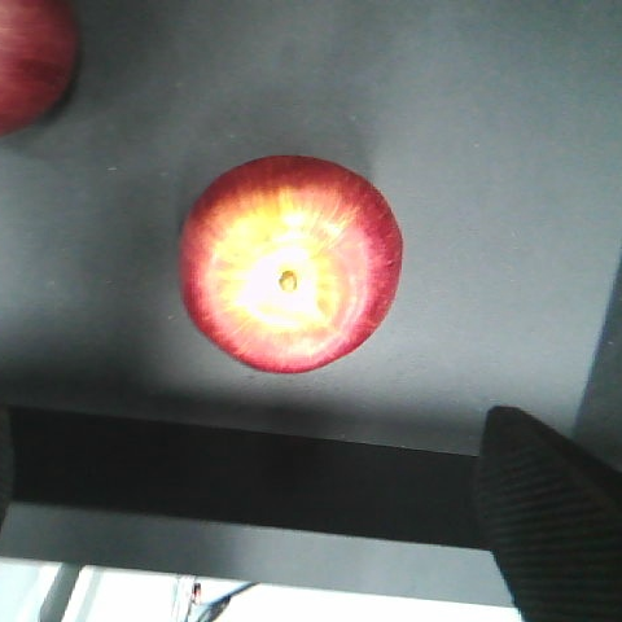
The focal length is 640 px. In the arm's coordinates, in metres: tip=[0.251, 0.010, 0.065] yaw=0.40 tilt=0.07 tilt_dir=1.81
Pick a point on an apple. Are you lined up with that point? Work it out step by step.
Apple: at (290, 246)
Spot straight below the gripper: (249, 298)
Error right in the picture ≈ 0.013 m
Error up in the picture ≈ 0.018 m
Picture right, in the arm's axes = (cos(yaw), sin(yaw)) = (cos(0.40), sin(0.40)) = (0.921, 0.389)
Picture up, in the arm's axes = (-sin(yaw), cos(yaw)) = (-0.389, 0.921)
Move = error right × picture right + error up × picture up = 0.013 × (0.921, 0.389) + 0.018 × (-0.389, 0.921) = (0.005, 0.022) m
Target = tip + move = (0.251, 0.010) + (0.005, 0.022) = (0.256, 0.032) m
Length of the move = √(0.005² + 0.022²) = 0.023 m
Lined up (within 0.02 m)? 0.023 ≥ 0.02, so no
